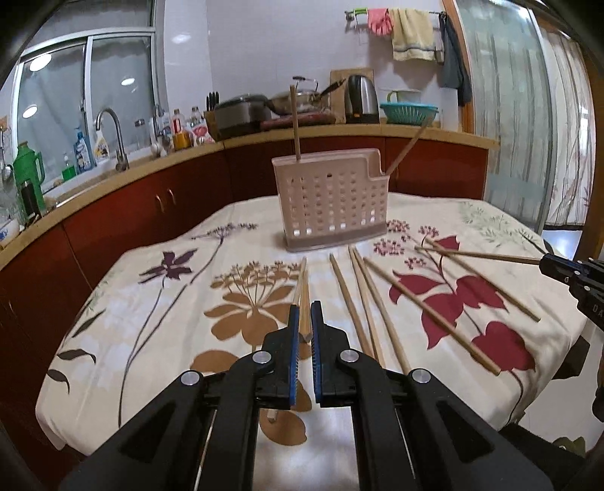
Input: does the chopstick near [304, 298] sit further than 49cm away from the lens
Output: no
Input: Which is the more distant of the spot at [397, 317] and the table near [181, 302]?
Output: the table near [181, 302]
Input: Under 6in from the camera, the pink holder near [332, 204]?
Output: no
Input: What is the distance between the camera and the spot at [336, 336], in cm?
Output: 9cm
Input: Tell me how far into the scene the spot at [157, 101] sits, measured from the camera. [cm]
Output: 109cm
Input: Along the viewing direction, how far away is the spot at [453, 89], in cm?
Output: 68cm
